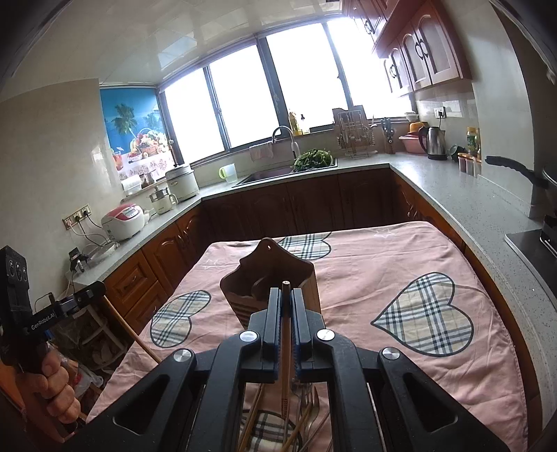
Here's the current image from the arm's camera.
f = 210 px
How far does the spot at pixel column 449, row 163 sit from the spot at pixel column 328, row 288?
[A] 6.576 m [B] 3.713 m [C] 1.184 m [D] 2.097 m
[C] 1.184 m
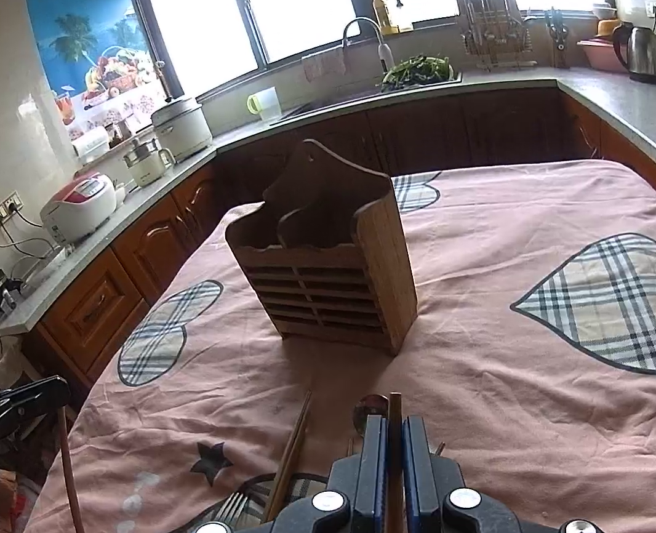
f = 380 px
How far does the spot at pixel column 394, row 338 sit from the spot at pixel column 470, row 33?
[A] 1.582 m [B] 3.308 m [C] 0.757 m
[A] 1.582 m
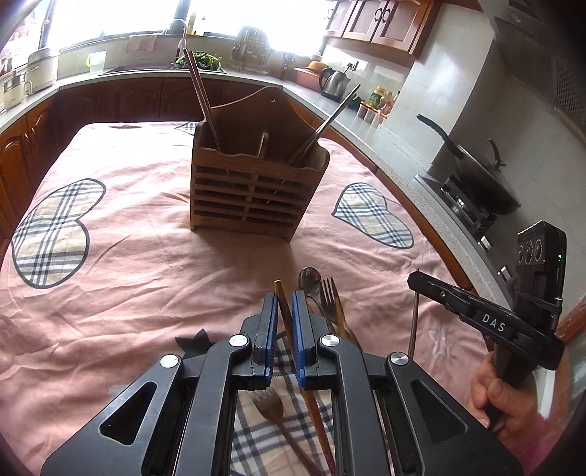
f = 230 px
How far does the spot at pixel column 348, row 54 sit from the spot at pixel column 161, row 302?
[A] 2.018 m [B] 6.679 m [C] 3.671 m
[A] 2.018 m
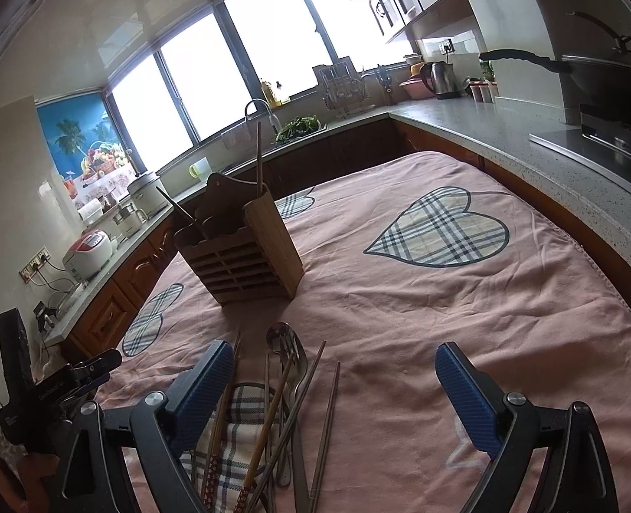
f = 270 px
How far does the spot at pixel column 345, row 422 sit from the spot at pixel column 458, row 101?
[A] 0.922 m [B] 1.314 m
[B] 1.314 m
